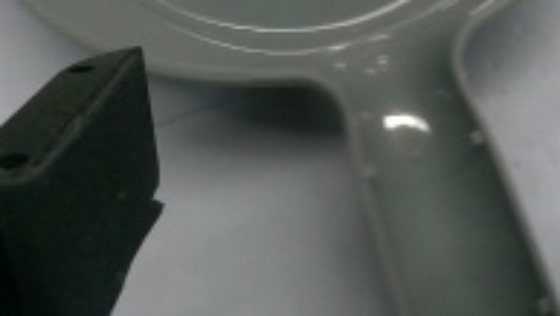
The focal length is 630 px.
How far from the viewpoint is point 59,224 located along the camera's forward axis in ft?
0.26

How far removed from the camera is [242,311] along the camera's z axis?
153 mm

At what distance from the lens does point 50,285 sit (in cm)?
7.8

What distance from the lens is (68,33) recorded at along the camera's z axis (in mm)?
166

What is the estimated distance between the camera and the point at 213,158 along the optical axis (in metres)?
0.16

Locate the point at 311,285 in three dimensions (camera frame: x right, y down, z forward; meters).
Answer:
(0.008, 0.031, 0.151)

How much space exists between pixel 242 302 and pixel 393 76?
6.7 cm

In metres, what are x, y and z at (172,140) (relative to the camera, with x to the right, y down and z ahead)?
(-0.026, -0.004, 0.163)

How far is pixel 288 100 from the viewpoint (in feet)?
0.53

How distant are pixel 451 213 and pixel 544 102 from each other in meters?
0.04

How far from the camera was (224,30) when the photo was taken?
16.8 centimetres

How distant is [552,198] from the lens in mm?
147

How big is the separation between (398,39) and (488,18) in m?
0.02

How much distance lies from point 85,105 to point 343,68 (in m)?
0.09

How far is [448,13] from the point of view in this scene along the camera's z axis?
159 mm

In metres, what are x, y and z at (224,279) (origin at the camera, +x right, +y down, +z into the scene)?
(-0.013, 0.029, 0.155)
